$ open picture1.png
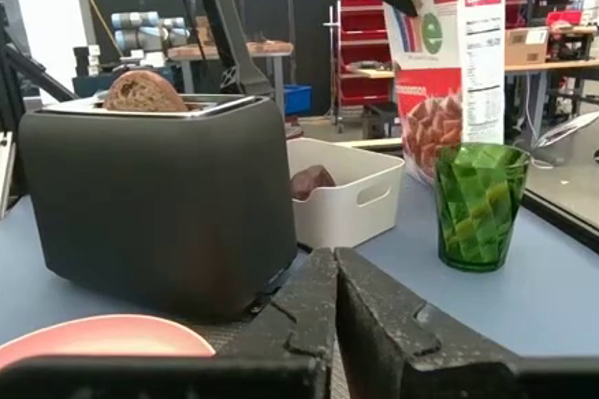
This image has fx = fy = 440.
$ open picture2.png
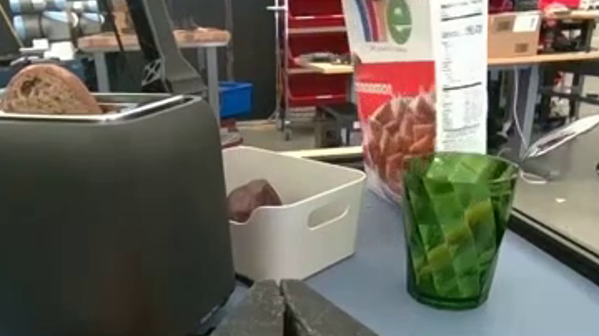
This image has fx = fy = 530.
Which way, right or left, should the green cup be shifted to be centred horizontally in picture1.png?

Left.

